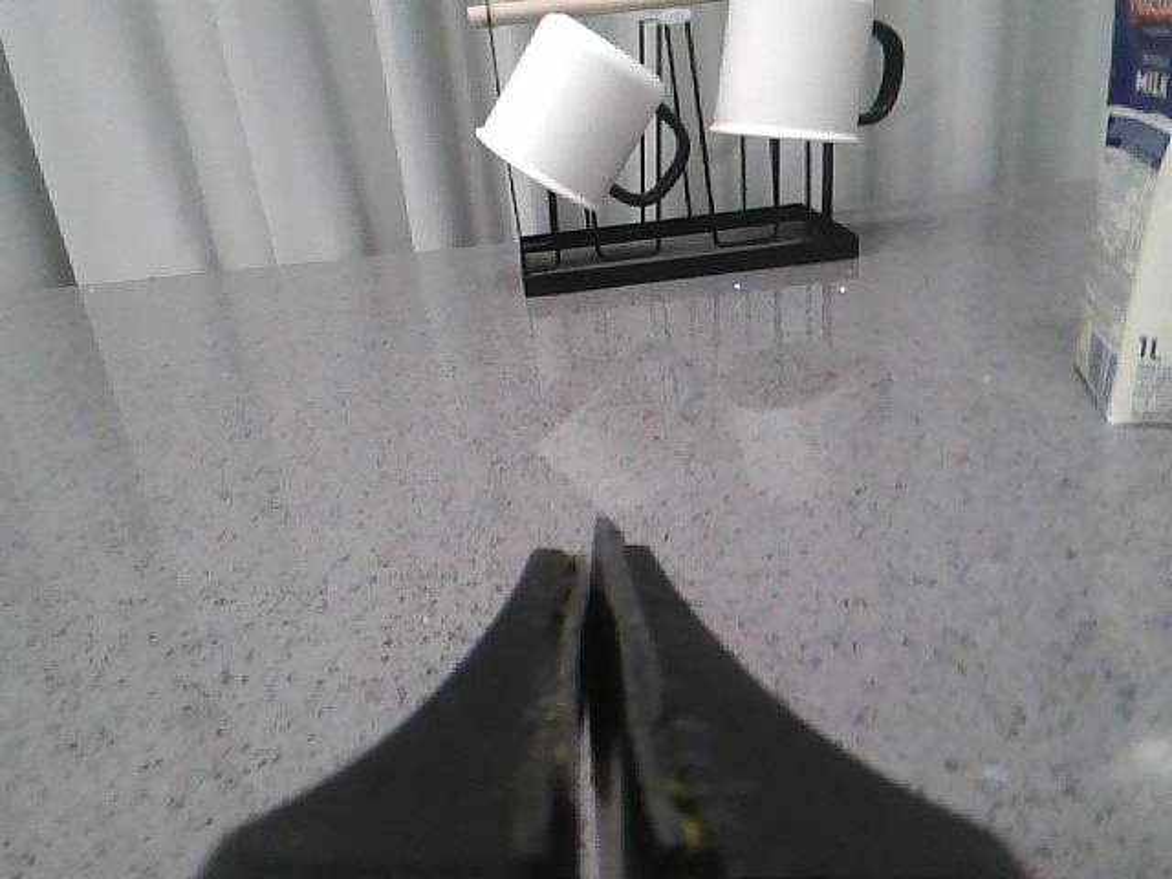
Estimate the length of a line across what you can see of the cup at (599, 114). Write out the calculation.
Physical size ≈ 8.8 cm
Opposite edges: (550, 188), (635, 60)
Apparent size = √((635 − 550)² + (188 − 60)²) = 154 px
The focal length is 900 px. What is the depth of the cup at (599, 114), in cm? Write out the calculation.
Distance = focal length × physical size / apparent size = 900 × 8.8 / 154 = 51.4 cm
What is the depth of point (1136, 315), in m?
0.329
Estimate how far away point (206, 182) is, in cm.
74.8
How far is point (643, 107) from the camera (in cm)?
54.1
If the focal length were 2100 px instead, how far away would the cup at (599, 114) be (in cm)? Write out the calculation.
Distance = focal length × physical size / apparent size = 2100 × 8.8 / 154 = 120.0 cm
